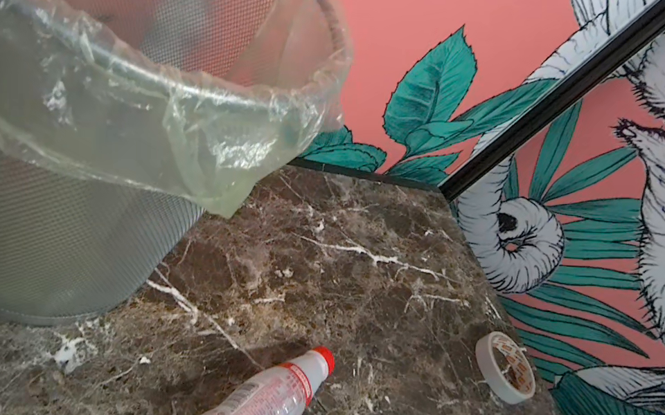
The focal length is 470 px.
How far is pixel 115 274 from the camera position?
1.131 ft

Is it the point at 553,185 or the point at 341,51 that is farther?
the point at 553,185

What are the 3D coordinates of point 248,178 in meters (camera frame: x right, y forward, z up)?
(-0.049, 0.258, 0.016)

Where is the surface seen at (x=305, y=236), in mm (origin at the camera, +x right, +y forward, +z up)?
(-41, 630, -36)

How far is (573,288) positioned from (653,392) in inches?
6.66

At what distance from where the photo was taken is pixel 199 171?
0.746 feet

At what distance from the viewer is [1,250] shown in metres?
0.276

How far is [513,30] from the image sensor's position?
0.718 m

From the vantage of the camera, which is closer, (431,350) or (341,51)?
(341,51)

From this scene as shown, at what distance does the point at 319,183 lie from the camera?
0.716 metres

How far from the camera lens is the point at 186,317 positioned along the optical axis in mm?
452

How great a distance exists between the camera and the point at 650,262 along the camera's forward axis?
777mm

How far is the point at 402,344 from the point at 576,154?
18.85 inches

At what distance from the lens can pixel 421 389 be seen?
61.1cm

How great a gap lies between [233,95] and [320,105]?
0.064 metres

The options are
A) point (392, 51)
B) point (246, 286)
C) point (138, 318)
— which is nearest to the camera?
point (138, 318)

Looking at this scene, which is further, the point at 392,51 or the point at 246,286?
the point at 392,51

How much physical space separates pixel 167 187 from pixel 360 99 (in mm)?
519

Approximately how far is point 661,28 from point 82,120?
880 millimetres

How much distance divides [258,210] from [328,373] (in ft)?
0.691

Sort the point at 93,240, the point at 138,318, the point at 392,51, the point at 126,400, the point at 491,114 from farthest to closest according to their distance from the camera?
the point at 491,114
the point at 392,51
the point at 138,318
the point at 126,400
the point at 93,240

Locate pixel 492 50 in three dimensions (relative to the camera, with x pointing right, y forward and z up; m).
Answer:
(0.237, 0.736, 0.225)

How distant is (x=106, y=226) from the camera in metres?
0.272
